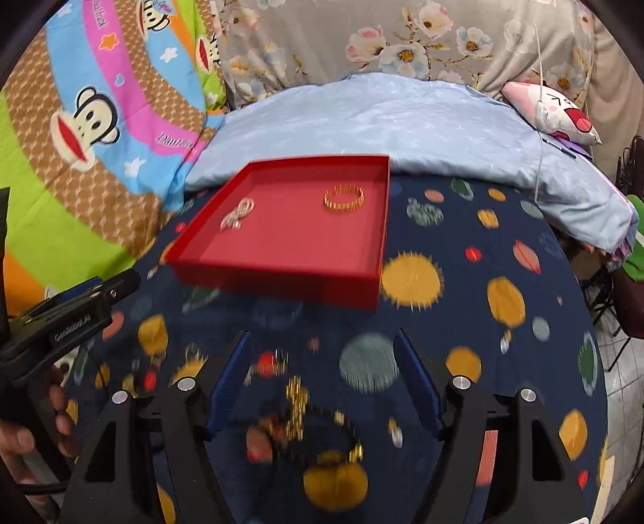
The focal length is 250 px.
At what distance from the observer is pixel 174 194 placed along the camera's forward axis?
1.409 feet

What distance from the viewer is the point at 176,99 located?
0.515 m

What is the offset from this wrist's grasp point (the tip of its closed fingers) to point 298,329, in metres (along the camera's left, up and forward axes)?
(0.024, -0.015, 0.090)

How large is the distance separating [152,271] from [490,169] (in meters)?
0.571

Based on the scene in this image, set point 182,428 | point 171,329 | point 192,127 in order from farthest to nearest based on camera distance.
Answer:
1. point 192,127
2. point 171,329
3. point 182,428

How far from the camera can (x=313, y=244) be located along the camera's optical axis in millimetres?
295

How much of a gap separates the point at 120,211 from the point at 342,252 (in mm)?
430

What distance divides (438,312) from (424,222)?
132 mm

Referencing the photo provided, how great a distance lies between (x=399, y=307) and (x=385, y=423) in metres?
0.105

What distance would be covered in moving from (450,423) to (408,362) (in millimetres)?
36

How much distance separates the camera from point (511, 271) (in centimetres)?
22.6

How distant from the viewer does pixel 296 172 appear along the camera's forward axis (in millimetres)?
390

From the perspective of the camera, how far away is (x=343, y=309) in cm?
22.6

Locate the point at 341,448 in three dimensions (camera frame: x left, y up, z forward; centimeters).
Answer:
(-1.3, -13.0, 14.9)

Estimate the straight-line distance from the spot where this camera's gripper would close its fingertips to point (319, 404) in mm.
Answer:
82

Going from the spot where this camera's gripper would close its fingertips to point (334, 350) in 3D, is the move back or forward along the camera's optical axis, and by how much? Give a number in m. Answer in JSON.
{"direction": "forward", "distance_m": 0.074}

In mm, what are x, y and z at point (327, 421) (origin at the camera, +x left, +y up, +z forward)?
(-3, -114, 165)

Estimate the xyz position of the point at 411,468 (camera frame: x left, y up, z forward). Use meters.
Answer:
(-0.063, -0.140, 0.129)

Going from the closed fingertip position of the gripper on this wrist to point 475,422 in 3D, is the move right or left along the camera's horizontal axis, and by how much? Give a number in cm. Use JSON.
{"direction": "right", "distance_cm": 4.3}

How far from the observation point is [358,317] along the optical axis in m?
0.220

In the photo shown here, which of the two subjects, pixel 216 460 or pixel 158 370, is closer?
pixel 216 460

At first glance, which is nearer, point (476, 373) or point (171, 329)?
point (476, 373)

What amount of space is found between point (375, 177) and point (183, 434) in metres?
0.388

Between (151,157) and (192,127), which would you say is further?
(192,127)

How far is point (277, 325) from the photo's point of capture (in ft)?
0.738

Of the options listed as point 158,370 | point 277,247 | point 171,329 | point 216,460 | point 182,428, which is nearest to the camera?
point 182,428

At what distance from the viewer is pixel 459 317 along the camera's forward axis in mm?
204
